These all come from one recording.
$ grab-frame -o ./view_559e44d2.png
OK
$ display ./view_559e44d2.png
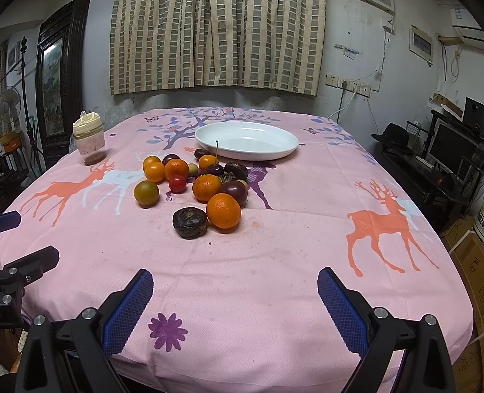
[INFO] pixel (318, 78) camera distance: 101.4 cm
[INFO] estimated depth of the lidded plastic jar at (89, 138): 38.0 cm
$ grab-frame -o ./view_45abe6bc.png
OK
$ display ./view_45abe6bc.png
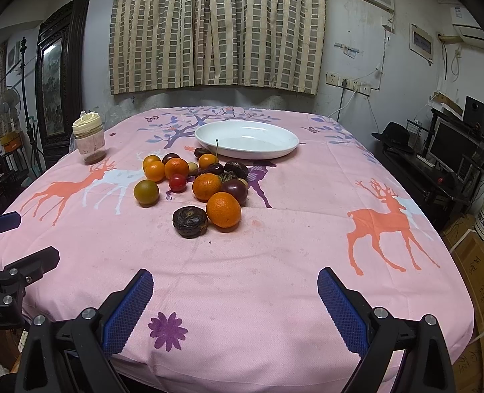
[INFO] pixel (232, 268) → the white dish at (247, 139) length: 40.3 cm
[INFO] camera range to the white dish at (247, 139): 53.4 cm
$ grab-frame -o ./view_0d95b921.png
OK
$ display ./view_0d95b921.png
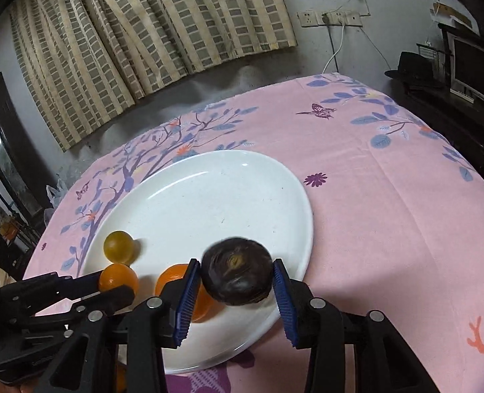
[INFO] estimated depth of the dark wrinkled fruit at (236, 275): 10.3 cm
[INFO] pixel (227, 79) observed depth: 87.3 cm
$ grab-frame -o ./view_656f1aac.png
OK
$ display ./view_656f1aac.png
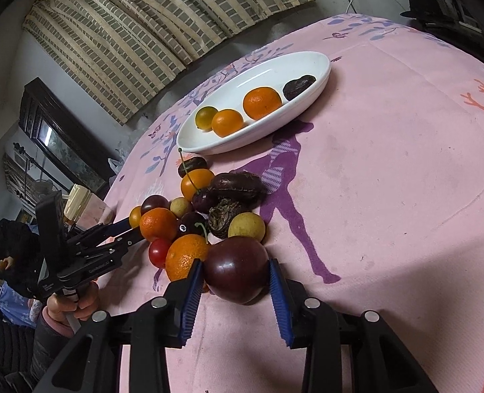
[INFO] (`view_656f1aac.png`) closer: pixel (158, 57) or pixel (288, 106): Pixel (288, 106)
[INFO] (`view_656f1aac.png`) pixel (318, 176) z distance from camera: 15.0 cm
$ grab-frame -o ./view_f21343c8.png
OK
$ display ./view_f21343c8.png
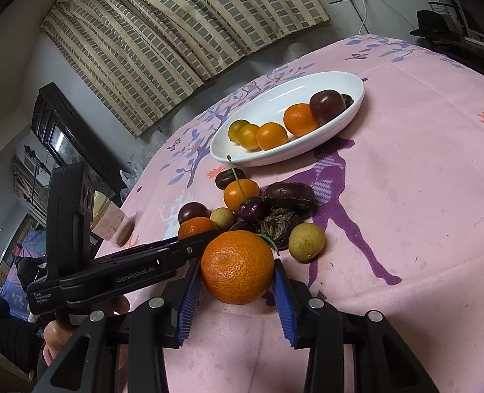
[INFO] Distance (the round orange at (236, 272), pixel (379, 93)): 29.2 cm
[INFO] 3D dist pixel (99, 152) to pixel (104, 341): 179.5 cm
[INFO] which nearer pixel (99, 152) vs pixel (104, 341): Pixel (104, 341)
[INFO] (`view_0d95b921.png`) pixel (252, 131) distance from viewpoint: 34.8 cm
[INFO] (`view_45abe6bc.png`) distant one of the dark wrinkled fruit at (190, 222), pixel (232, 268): The dark wrinkled fruit at (190, 222)
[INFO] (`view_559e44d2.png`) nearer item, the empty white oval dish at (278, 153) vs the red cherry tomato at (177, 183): The red cherry tomato
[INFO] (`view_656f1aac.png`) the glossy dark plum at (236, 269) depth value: 10.4 cm
